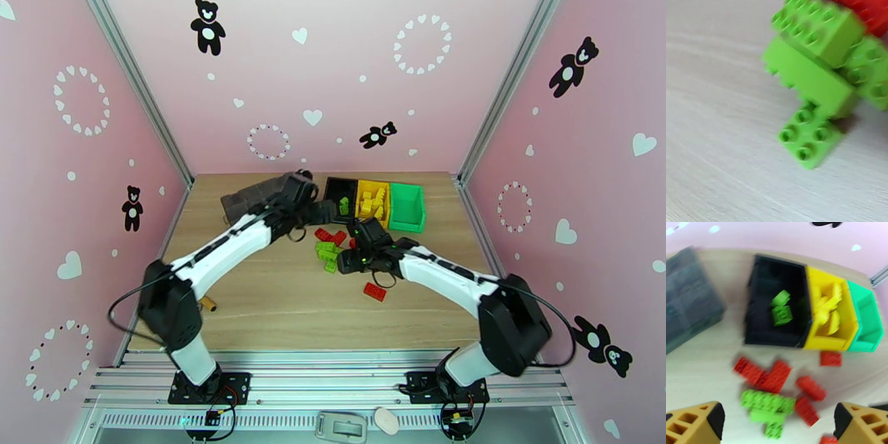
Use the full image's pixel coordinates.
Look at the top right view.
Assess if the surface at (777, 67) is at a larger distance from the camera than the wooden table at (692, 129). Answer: No.
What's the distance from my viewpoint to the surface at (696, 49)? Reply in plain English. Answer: Relative to the camera, the surface at (696, 49) sits at a depth of 25.9 centimetres.
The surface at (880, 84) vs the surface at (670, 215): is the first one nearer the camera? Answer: Yes.
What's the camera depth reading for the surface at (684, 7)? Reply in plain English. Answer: The camera sees the surface at (684, 7) at a depth of 27.8 centimetres.
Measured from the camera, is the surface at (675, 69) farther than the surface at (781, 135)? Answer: Yes.
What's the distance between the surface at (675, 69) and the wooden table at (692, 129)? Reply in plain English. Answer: distance from the surface at (675, 69) to the wooden table at (692, 129) is roughly 6.8 centimetres
